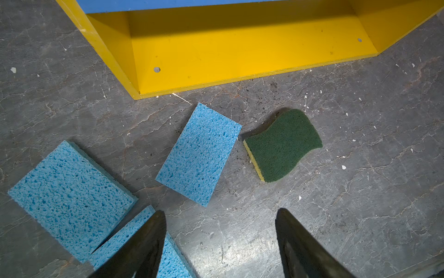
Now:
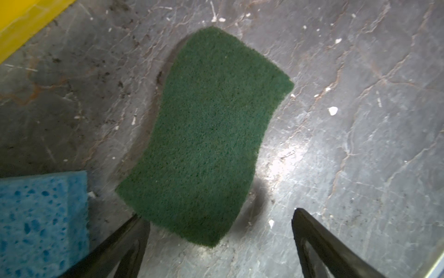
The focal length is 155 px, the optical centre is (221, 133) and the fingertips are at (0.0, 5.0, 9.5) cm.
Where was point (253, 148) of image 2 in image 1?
[299, 156]
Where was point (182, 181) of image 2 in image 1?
[271, 149]
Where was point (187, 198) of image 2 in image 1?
[270, 156]
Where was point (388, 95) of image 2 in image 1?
[373, 177]
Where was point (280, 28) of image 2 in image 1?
[329, 122]
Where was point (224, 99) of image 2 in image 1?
[296, 133]
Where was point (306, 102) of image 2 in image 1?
[332, 156]
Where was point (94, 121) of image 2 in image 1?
[249, 114]
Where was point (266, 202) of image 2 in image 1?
[300, 186]
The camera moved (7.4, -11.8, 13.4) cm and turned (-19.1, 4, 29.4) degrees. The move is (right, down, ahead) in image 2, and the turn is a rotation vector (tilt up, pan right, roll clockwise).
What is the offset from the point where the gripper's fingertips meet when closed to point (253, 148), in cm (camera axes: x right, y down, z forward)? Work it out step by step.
Same point in image 1: (299, 156)
Lens distortion: small
With the camera's turn undone = (299, 156) rotated by (19.1, -4, -29.4) degrees = (278, 67)
Disparity in y = 67 - 148 = -81 px
Pixels from centre = 67 - 133 = -66 px
Depth = (focal length * move down - pixels from centre * move ahead) / disparity = (155 * (-11.8) - (-66) * 13.4) / (-81) = (-1829 - (-884.4)) / (-81) = -944.6 / (-81) = 11.7 cm
Right of the camera = (x - centre x) * depth / focal length = (253 - 221) * 11.7 / 155 = 2.4 cm
Down from the camera = (y - centre y) * depth / focal length = (148 - 133) * 11.7 / 155 = 1.1 cm
From the fingertips = (right, down, depth) - fingertips = (2.4, 1.1, 11.7) - (0.0, 5.0, 9.5) = (2.4, -3.9, 2.2) cm
Between the fingers? no
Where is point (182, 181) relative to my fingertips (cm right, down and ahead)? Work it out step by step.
Same point in image 1: (271, 149)
Lens distortion: small
With the camera's turn undone = (271, 149) rotated by (19.1, -4, -29.4) degrees = (250, 74)
Disparity in y = 74 - 181 = -107 px
Pixels from centre = 74 - 133 = -59 px
Depth = (focal length * move down - pixels from centre * move ahead) / disparity = (155 * (-11.8) - (-59) * 13.4) / (-107) = (-1829 - (-790.6)) / (-107) = -1038.4 / (-107) = 9.7 cm
Right of the camera ~ -2.5 cm
Down from the camera ~ 2.8 cm
From the fingertips = (right, down, depth) - fingertips = (-2.5, 2.8, 9.7) - (0.0, 5.0, 9.5) = (-2.5, -2.2, 0.2) cm
Between the fingers? no
